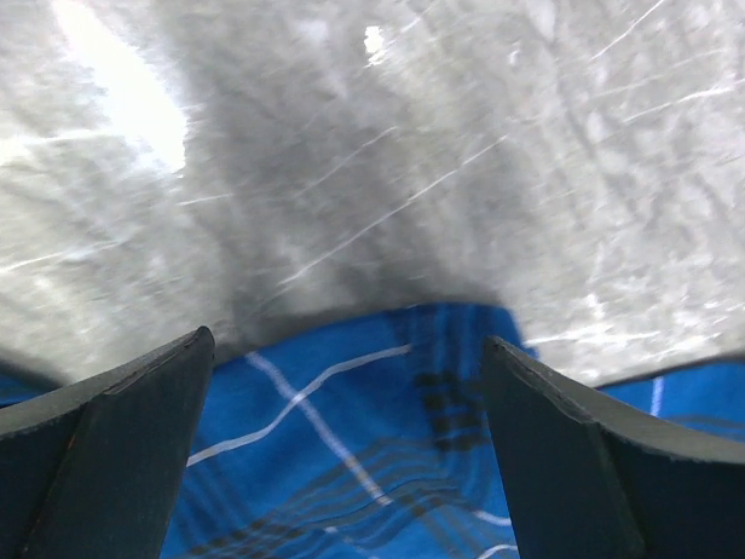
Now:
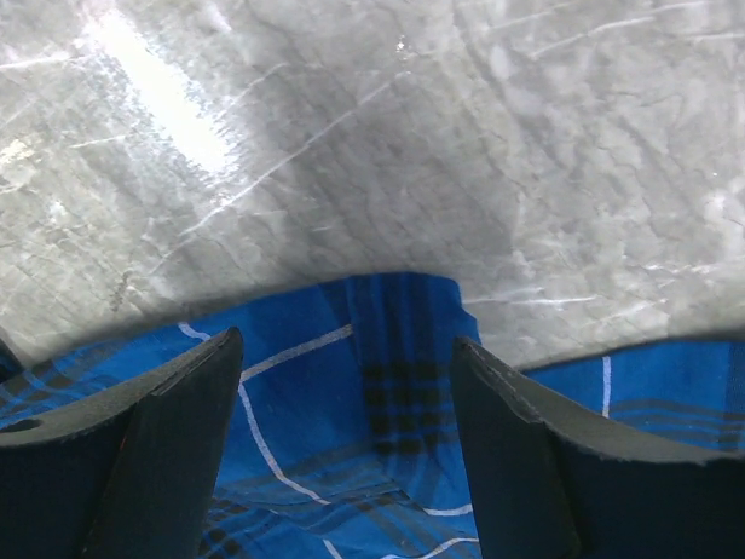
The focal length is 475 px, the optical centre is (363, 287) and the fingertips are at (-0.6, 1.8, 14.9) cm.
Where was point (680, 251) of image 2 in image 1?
[735, 291]
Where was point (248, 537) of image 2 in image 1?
out of view
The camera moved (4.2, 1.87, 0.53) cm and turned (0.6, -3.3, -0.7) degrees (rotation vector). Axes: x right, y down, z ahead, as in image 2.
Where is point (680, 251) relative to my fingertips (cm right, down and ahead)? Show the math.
Same point in image 1: (735, 291)
Lens distortion: small
With the camera's turn undone = (735, 291) rotated by (-0.6, 3.3, 0.7) degrees = (781, 301)
Shift in x = 781 - 680 = 101 px
Pixels from centre = 781 - 363 = 418 px
Depth = (focal length × move right - pixels from centre × move ahead) / shift = (475 × 4.2 - 418 × 0.53) / 101 = (1995 - 221.54) / 101 = 1773.46 / 101 = 17.6 cm
Right of the camera ≈ 11.9 cm
Down from the camera ≈ -1.4 cm
From the fingertips = (right, down, depth) - fingertips = (11.9, -1.4, 17.6) - (-0.6, 1.8, 14.9) = (12.5, -3.2, 2.7) cm
Is that point where the fingertips would close? no
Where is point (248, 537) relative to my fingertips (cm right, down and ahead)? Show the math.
Same point in image 1: out of view, so can't triangulate
Estimated depth ≈ 22.0 cm
Right of the camera = (x - centre x) × depth / focal length = (248 - 363) × 22.0 / 475 = -5.3 cm
Down from the camera = (y - centre y) × depth / focal length = (537 - 287) × 22.0 / 475 = 11.6 cm
From the fingertips = (right, down, depth) - fingertips = (-5.3, 11.6, 22.0) - (-0.6, 1.8, 14.9) = (-4.7, 9.8, 7.1) cm
Is that point where the fingertips would close? no
